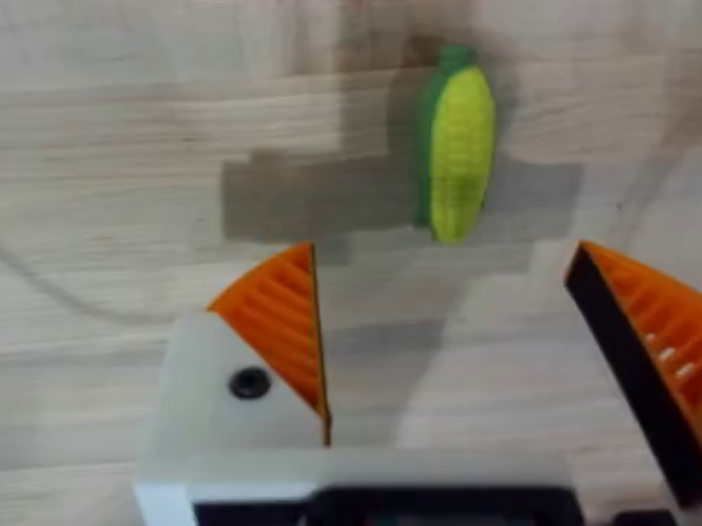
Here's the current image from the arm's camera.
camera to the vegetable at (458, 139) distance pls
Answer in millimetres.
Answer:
228mm
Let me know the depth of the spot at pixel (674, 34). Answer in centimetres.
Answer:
25.4cm
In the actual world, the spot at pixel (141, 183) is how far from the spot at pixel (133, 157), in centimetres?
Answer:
1.3cm
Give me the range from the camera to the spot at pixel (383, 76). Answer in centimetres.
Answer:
24.7cm
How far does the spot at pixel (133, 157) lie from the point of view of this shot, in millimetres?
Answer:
245mm
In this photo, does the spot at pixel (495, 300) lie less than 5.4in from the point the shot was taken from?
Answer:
No
